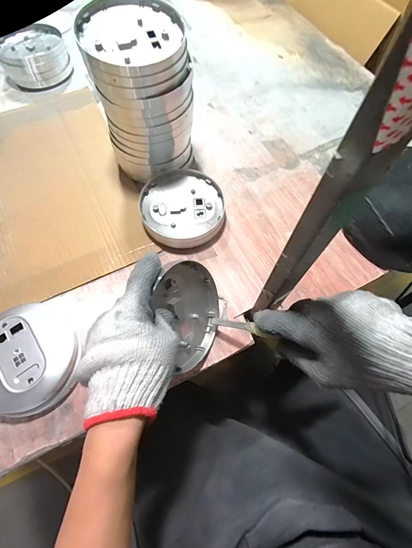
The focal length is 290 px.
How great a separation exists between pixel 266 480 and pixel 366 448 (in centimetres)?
16.2

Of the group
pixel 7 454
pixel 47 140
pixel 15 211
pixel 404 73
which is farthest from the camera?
pixel 47 140

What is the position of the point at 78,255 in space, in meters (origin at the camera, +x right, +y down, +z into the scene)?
(-0.201, -0.029, 0.457)

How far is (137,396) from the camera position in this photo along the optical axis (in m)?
0.245

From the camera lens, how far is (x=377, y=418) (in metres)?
0.483

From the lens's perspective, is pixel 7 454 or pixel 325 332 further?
pixel 7 454

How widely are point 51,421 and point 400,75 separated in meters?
0.451

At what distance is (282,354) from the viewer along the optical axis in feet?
1.079

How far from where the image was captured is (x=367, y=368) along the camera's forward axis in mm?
248

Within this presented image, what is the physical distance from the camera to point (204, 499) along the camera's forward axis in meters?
0.393

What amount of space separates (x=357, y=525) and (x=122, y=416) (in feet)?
1.079

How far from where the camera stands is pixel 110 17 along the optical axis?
0.376 meters

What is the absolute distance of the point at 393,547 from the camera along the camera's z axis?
0.341 meters

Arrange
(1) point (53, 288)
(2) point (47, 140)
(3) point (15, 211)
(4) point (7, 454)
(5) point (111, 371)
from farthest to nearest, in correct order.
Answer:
1. (2) point (47, 140)
2. (3) point (15, 211)
3. (1) point (53, 288)
4. (4) point (7, 454)
5. (5) point (111, 371)

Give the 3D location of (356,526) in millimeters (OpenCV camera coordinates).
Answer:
(178, 300, 346)

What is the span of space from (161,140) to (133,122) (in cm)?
5.0

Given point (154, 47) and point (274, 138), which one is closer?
point (154, 47)

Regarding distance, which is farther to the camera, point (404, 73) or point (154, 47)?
point (154, 47)

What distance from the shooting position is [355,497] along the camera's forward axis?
0.384 meters

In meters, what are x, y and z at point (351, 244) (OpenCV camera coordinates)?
(0.239, -0.049, 0.475)

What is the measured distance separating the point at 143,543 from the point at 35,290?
1.227 ft

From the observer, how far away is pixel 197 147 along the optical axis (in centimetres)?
54.9

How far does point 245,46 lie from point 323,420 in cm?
82.3
